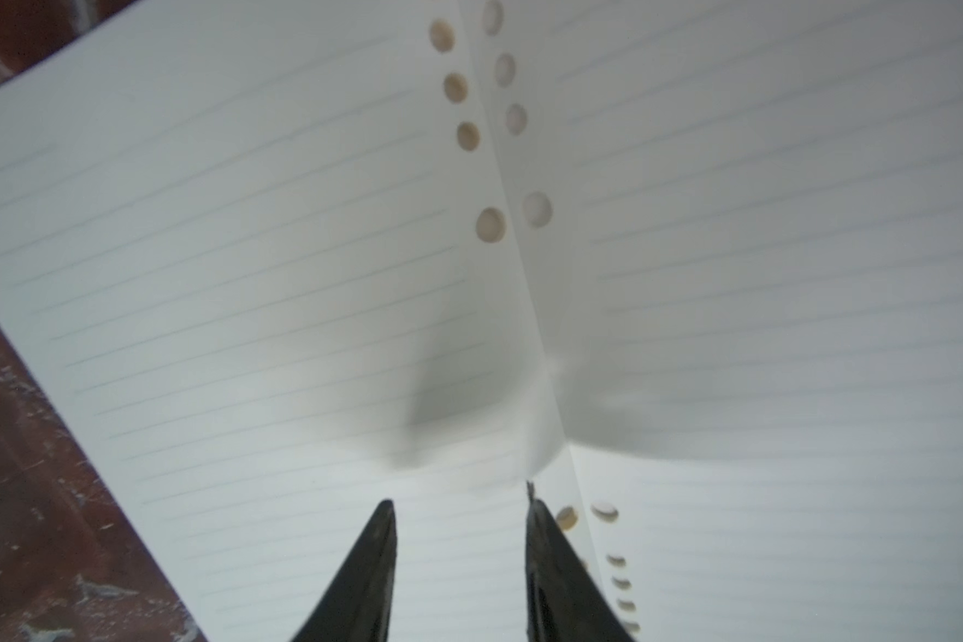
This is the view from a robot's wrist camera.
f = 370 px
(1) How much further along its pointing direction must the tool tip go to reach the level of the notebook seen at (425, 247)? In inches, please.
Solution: 1.0 inches
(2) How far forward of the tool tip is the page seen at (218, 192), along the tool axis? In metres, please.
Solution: 0.030 metres
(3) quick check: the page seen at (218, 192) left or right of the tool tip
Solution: left
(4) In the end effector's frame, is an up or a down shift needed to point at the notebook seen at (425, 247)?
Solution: up
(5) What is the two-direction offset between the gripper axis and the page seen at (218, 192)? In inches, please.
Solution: 2.4 inches to the left, 2.8 inches up
